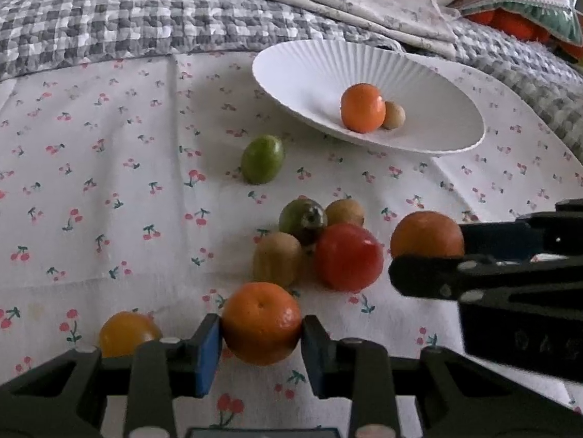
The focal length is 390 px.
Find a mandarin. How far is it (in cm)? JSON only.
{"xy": [260, 322], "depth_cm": 14.3}
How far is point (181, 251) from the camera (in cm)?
21.7
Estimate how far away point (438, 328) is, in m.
0.193
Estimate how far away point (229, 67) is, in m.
0.391
